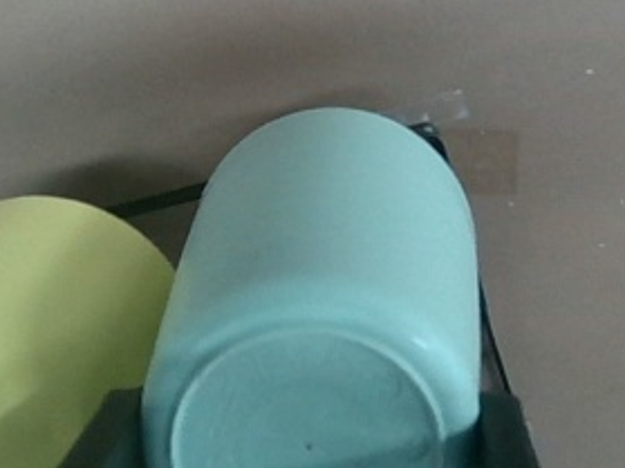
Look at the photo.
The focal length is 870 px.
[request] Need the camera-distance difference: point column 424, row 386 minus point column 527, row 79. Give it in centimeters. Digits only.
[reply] -14.1
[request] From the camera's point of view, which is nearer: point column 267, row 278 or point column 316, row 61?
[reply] point column 267, row 278
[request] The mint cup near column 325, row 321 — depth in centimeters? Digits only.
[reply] 13.6
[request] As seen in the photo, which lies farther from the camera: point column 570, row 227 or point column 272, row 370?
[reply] point column 570, row 227
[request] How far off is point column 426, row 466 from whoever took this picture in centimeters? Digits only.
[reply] 14.3
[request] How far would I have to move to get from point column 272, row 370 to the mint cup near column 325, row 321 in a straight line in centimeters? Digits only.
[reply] 1.2
